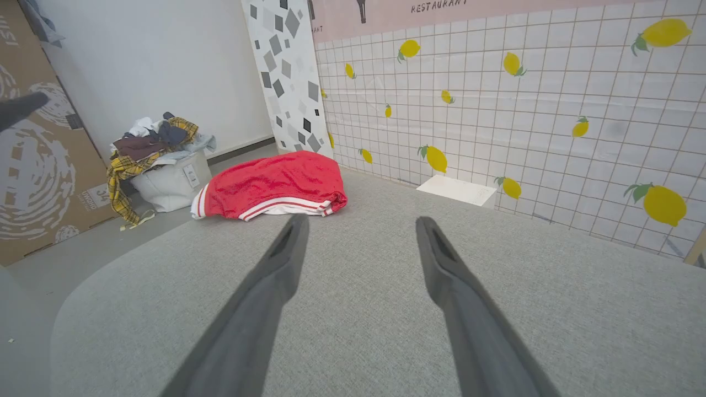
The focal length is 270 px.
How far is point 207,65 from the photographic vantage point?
1696mm

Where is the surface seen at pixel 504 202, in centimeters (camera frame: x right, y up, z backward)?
(48.2, -1.8, -86.7)

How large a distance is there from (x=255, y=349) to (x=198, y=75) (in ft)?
6.709

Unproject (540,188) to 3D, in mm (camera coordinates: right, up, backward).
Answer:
(536, 24, -774)

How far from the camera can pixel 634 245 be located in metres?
0.667

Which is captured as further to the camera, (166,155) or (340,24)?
(166,155)

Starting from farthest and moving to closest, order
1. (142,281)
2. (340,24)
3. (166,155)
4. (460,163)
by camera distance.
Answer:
(166,155) → (340,24) → (460,163) → (142,281)

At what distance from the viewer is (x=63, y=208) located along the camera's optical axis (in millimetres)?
1246

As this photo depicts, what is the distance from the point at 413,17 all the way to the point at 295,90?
0.714 m

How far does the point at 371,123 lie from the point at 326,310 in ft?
3.119

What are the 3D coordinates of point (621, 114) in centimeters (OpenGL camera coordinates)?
(60.1, 18.3, -58.7)

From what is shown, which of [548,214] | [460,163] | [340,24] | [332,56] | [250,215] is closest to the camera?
[250,215]

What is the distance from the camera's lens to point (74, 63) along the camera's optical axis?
4.212 feet

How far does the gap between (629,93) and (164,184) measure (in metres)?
1.711

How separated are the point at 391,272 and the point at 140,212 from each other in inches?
66.05

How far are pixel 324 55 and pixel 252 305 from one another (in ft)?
4.032

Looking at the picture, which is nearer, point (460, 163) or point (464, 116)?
point (464, 116)

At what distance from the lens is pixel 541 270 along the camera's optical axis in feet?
0.895

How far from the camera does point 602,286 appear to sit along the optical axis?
0.811ft

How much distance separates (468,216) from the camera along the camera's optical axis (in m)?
0.378

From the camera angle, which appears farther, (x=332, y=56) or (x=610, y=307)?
(x=332, y=56)

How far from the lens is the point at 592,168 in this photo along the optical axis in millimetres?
668

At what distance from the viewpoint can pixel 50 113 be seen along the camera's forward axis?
112.6 cm
